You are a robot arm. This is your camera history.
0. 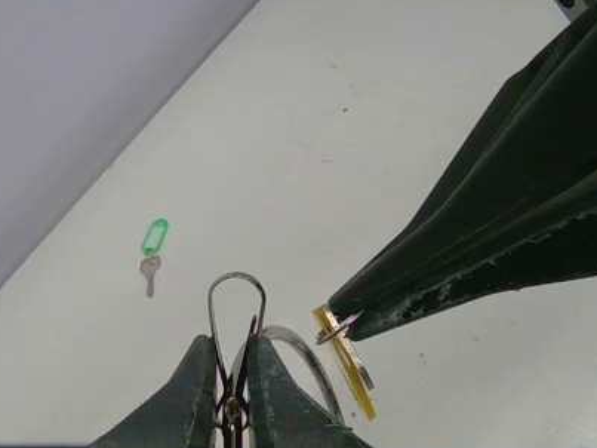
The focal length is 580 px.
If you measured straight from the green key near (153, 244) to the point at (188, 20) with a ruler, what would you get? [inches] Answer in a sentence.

It's about 13.8 inches.

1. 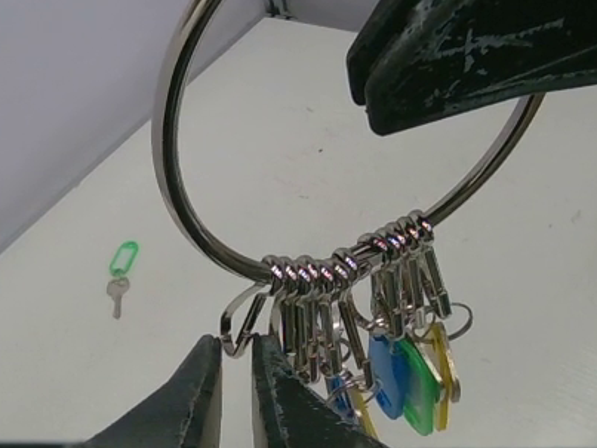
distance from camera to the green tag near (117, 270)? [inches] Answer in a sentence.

I'd say 24.3 inches.

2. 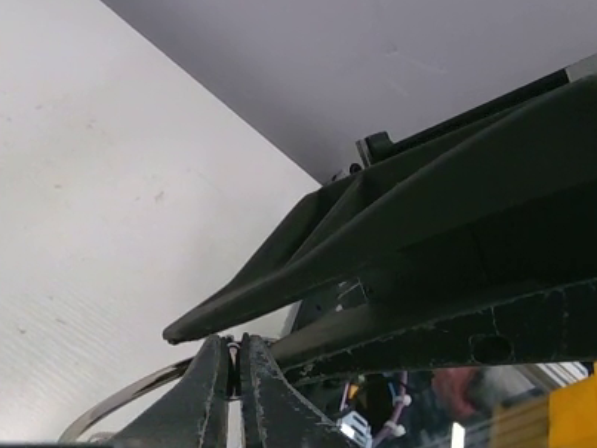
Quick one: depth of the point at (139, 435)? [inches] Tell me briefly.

Depth: 3.0 inches.

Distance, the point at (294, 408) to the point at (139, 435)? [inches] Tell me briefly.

Just about 1.0 inches.

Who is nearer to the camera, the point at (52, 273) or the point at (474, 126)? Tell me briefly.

Should be the point at (474, 126).

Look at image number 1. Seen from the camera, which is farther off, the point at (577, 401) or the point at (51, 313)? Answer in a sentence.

The point at (51, 313) is further.

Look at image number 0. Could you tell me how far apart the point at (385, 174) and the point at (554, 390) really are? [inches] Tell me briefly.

Looks like 10.2 inches.

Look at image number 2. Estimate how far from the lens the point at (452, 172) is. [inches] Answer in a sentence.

I'd estimate 5.7 inches.

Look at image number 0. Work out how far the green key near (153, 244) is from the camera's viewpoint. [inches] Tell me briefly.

Maybe 25.3 inches.

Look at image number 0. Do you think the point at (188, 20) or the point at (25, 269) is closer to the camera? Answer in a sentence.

It looks like the point at (25, 269) is nearer.

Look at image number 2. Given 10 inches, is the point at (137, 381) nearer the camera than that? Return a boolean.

false

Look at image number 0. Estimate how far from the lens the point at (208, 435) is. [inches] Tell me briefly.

Maybe 3.2 inches.

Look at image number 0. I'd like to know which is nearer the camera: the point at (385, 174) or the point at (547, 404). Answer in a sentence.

That's the point at (547, 404).

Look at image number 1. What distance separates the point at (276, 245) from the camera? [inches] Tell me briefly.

Approximately 23.7 inches.

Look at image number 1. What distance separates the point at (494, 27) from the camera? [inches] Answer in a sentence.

Its depth is about 4.2 inches.

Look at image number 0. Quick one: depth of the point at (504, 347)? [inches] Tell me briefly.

Around 17.9 inches.

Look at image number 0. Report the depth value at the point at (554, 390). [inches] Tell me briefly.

Somewhere near 16.7 inches.

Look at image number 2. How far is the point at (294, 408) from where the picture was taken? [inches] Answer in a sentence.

The depth is 3.6 inches.

